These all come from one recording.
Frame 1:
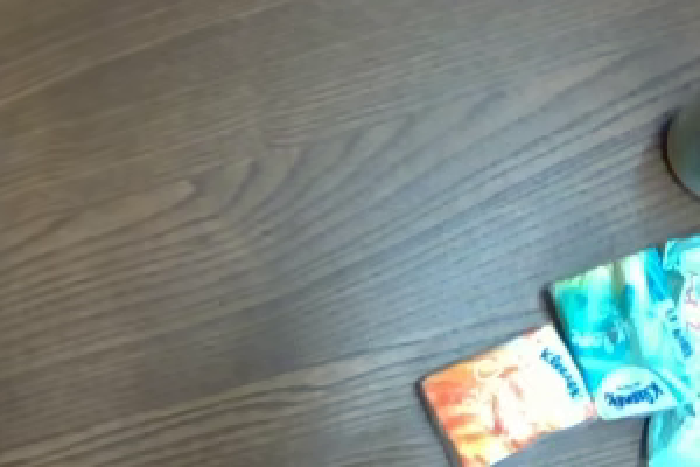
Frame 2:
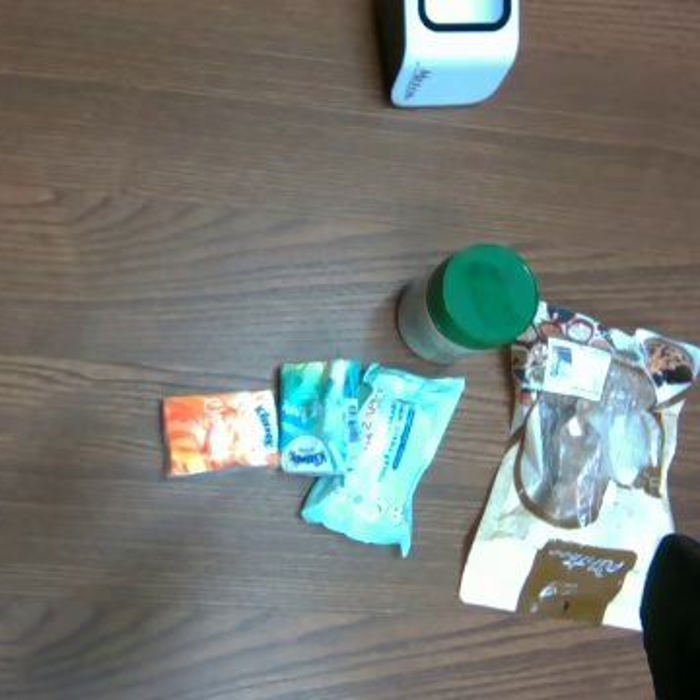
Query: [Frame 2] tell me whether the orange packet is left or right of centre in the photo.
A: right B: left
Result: B
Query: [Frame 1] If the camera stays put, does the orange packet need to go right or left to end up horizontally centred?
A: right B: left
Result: B
